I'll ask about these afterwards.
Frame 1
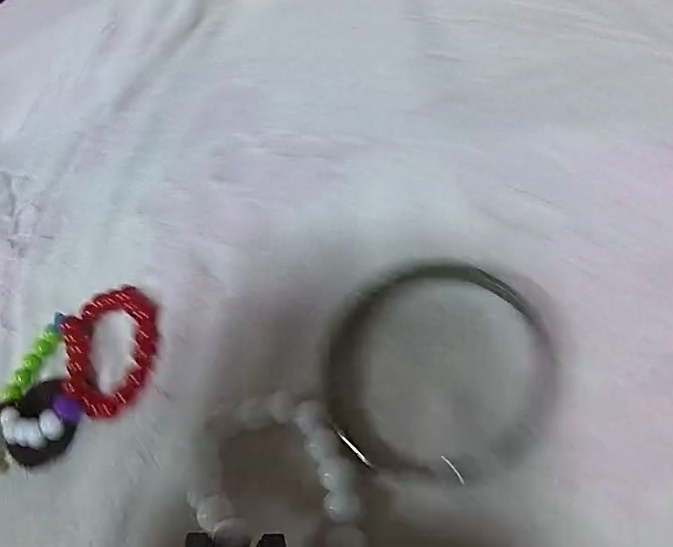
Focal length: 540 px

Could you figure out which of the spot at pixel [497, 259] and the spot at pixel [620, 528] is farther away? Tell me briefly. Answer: The spot at pixel [497, 259].
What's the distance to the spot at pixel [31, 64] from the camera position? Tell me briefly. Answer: About 17.3 in.
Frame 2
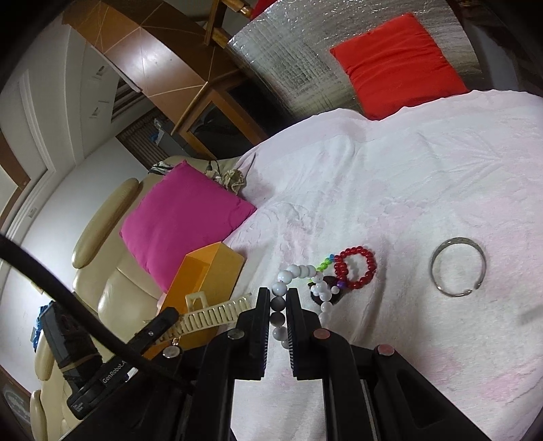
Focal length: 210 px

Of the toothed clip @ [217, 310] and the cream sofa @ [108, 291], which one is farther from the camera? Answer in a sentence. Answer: I'd go with the cream sofa.
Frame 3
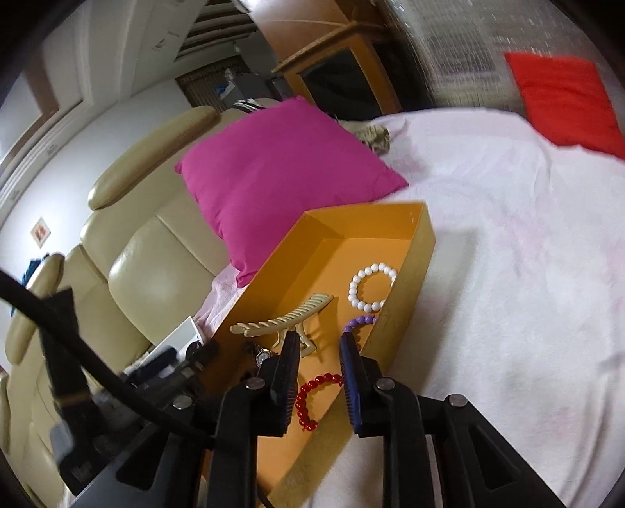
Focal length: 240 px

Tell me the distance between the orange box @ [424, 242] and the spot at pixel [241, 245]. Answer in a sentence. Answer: I get 11.8 in.
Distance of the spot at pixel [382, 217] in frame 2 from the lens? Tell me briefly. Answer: Roughly 9.7 in.
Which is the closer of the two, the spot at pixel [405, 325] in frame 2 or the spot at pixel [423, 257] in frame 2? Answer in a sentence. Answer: It's the spot at pixel [405, 325] in frame 2.
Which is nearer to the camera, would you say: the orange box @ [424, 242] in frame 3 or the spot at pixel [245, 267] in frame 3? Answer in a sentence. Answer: The orange box @ [424, 242] in frame 3 is closer to the camera.
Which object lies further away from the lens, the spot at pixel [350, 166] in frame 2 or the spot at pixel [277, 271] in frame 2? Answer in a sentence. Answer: The spot at pixel [350, 166] in frame 2 lies farther out.
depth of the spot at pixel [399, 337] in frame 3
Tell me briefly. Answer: 8.3 in from the camera.
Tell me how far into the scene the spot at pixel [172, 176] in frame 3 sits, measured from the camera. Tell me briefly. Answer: About 21.5 in.
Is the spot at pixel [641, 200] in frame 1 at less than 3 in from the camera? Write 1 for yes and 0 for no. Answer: 0
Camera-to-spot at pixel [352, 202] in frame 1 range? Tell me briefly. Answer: About 7.3 in from the camera.
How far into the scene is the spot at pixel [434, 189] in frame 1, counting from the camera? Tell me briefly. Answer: Roughly 6.9 in.
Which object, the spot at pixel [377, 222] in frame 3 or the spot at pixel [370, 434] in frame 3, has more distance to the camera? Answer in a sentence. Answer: It's the spot at pixel [377, 222] in frame 3.
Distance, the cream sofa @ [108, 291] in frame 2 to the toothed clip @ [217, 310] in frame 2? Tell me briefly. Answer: Close to 26.8 in.
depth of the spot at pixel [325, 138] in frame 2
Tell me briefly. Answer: About 18.8 in from the camera.
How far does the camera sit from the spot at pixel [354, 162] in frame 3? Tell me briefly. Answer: Somewhere near 16.6 in.
